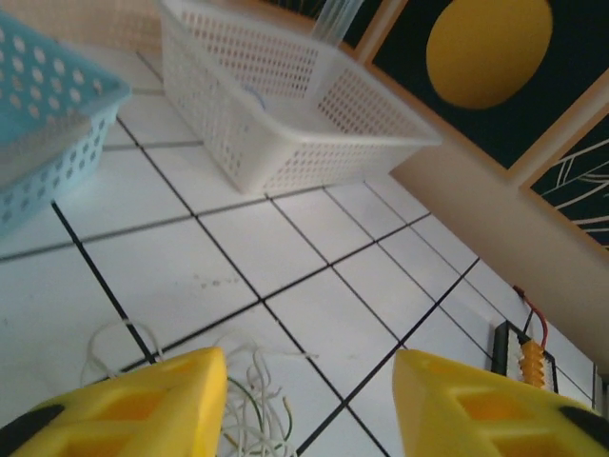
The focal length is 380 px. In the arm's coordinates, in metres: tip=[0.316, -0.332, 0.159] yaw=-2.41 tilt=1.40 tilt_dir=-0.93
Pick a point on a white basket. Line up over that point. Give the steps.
White basket: at (285, 144)
Where the gripper would land: below the image
Gap right in the image ≈ 0.008 m
Gap up in the image ≈ 0.244 m
Image right, in the arm's axes = (cos(yaw), sin(yaw)) = (cos(-2.41), sin(-2.41)) = (-0.744, -0.668)
Image up, in the arm's axes = (-sin(yaw), cos(yaw)) = (0.668, -0.744)
Move = gap right × image right + gap up × image up = 0.008 × (-0.744, -0.668) + 0.244 × (0.668, -0.744) = (0.157, -0.187) m
New position = tip + move = (0.316, -0.332) + (0.157, -0.187) = (0.473, -0.519) m
Length of the move = √(0.157² + (-0.187)²) = 0.244 m
Lined up before moving (within 0.02 m)? 0.244 ≥ 0.02, so no
